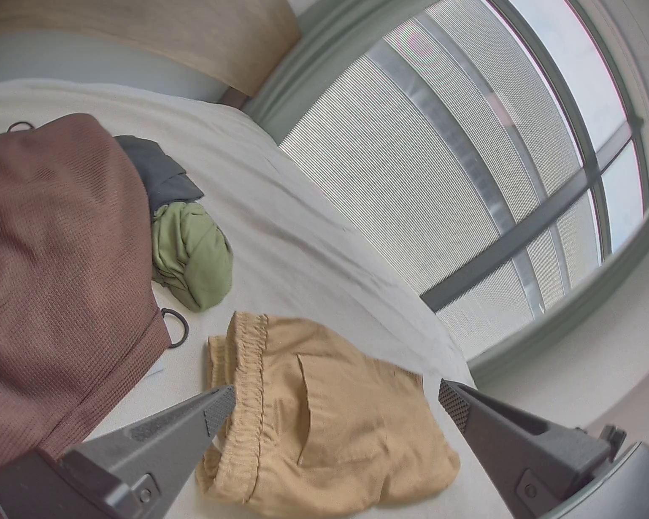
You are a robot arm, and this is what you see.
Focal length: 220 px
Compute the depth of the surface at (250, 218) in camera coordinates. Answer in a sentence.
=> The z-distance from the camera to the surface at (250, 218) is 39.1 centimeters.
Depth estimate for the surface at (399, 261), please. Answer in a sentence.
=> The surface at (399, 261) sits 134.9 centimeters from the camera.
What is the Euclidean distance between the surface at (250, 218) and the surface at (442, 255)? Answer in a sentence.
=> A string stretched from the surface at (250, 218) to the surface at (442, 255) would measure 127.4 centimeters.
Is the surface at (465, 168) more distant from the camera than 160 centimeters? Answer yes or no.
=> No.
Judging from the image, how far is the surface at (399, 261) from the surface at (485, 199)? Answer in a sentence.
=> The distance from the surface at (399, 261) to the surface at (485, 199) is 67.6 centimeters.
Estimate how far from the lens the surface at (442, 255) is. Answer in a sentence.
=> The surface at (442, 255) lies at roughly 130.0 centimeters from the camera.
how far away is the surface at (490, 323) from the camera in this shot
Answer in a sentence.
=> The surface at (490, 323) has a depth from the camera of 135.9 centimeters.
